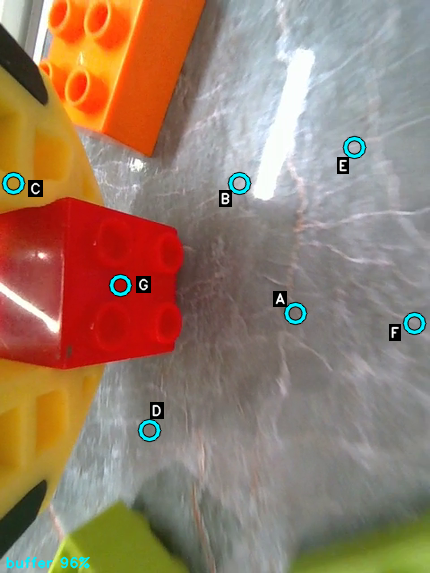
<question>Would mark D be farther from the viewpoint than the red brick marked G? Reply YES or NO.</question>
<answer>YES</answer>
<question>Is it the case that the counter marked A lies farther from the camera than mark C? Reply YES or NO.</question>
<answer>YES</answer>
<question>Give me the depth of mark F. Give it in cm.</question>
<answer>That's 6.9 cm.</answer>
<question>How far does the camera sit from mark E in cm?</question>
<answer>Looks like 7.5 cm.</answer>
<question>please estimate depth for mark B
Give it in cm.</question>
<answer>Mark B sits about 8.9 cm away.</answer>
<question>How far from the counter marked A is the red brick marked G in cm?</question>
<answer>Estimated: 4.0 cm.</answer>
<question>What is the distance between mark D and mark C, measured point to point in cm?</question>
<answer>Estimated: 7.5 cm.</answer>
